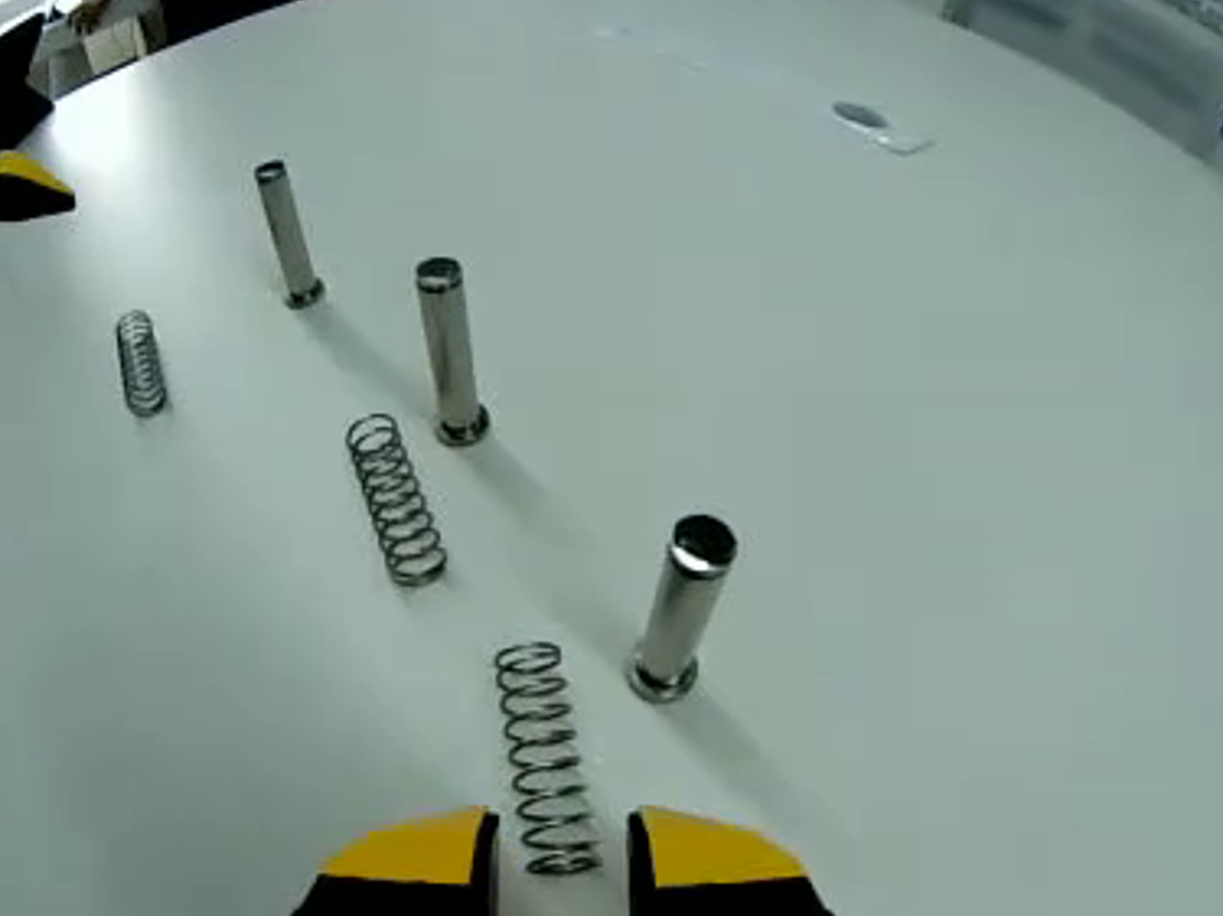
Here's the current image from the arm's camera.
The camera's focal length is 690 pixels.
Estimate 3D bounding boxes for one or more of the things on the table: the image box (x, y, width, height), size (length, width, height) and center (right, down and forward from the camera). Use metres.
- silver metal pin: [626, 515, 111, 189]; [0.012, 0.012, 0.060]; [0.013, 0.034, 0.133] m
- silver metal pin: [414, 258, 75, 189]; [0.012, 0.011, 0.058]; [-0.042, -0.026, 0.181] m

